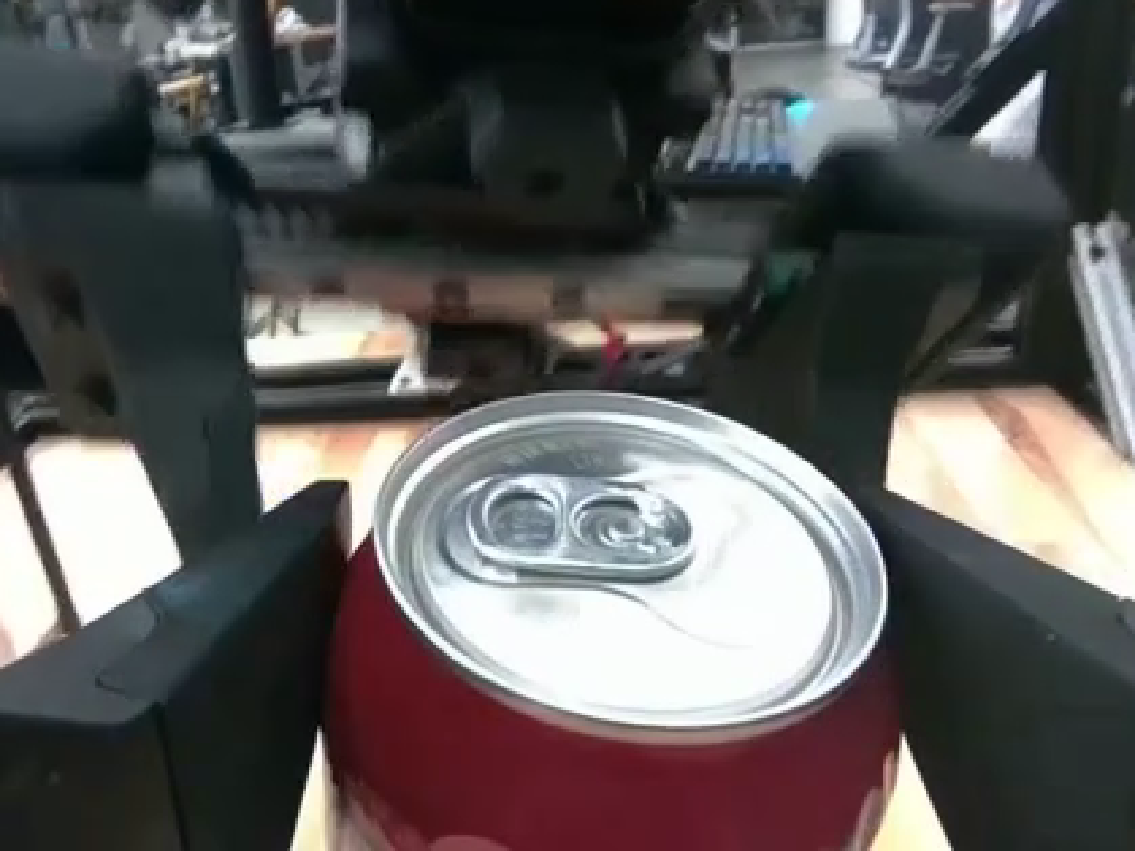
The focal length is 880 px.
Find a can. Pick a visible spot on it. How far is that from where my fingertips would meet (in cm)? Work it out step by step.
Where the fingertips would meet: pixel (603, 524), depth: about 11.0 cm
Can: pixel (613, 684), depth: about 7.8 cm
Forward = object depth - fingertip depth = 7.8 - 11.0 = -3.2 cm
Right of the fingertips: about -0.2 cm
Down from the fingertips: about 0.9 cm
Straight-line distance = sqrt(forward^2 + right^2 + down^2) = sqrt((-3.2)^2 + (-0.2)^2 + 0.9^2) = 3.3 cm
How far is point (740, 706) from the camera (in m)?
0.08
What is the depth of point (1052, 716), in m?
0.07
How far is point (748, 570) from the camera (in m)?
0.09
